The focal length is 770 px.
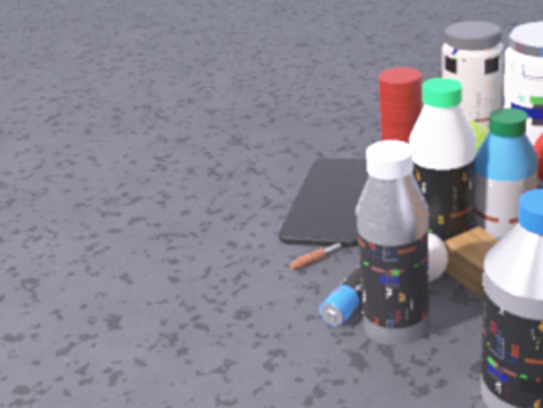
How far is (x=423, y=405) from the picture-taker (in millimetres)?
496

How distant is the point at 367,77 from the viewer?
3.336 feet

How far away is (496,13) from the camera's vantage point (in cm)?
120.6

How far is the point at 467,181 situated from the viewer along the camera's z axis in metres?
0.600

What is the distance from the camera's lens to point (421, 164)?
598 millimetres

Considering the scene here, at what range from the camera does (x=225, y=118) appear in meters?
0.945

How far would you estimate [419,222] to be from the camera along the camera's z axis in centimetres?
50.6

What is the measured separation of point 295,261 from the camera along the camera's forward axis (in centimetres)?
64.4

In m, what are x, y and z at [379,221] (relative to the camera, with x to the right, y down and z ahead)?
(0.071, 0.011, 0.504)

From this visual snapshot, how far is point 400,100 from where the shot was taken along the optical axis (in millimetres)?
776
